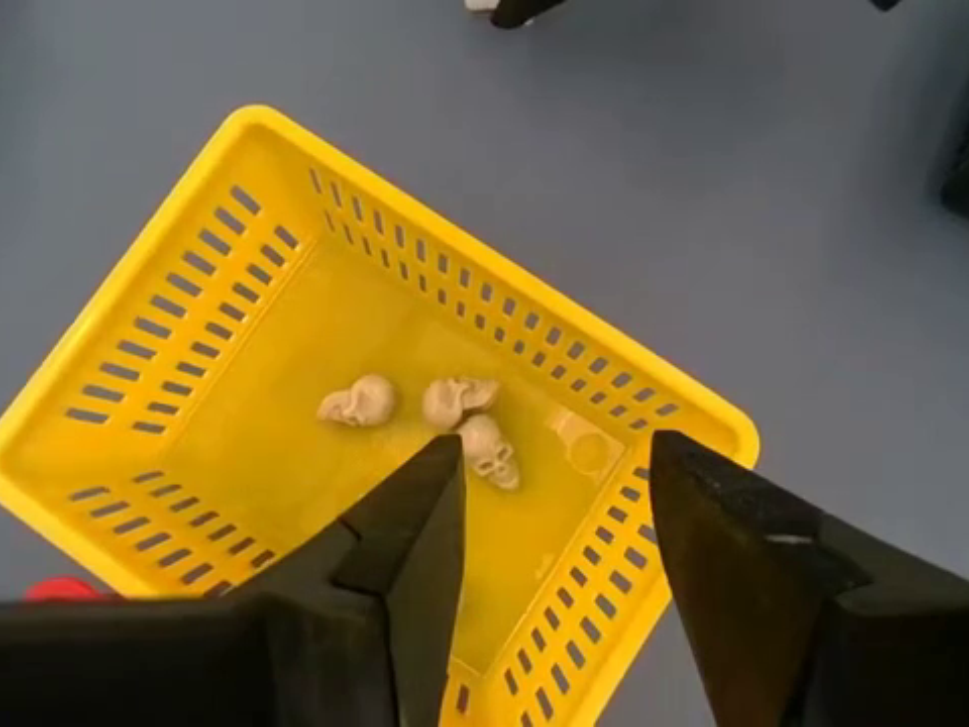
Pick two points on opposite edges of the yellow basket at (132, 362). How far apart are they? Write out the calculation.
Physical size ≈ 15.2 cm
Opposite edges: (99, 288), (647, 640)
Size in the image = √((647 - 99)² + (640 - 288)²) = 651 px
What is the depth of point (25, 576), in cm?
20.6
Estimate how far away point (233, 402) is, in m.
0.209
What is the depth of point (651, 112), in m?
0.227
